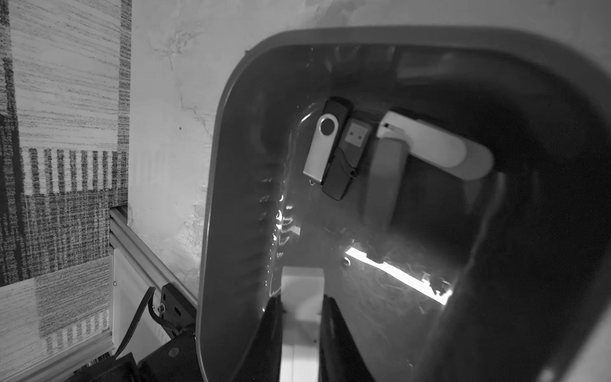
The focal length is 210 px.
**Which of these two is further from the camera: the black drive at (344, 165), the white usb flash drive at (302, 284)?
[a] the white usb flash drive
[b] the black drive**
[b] the black drive

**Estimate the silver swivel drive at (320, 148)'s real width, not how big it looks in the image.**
0.018 meters

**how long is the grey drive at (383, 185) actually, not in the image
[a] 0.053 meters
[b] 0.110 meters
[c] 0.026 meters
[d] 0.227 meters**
[a] 0.053 meters

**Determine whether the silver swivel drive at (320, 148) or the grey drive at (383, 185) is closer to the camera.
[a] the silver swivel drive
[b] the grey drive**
[b] the grey drive

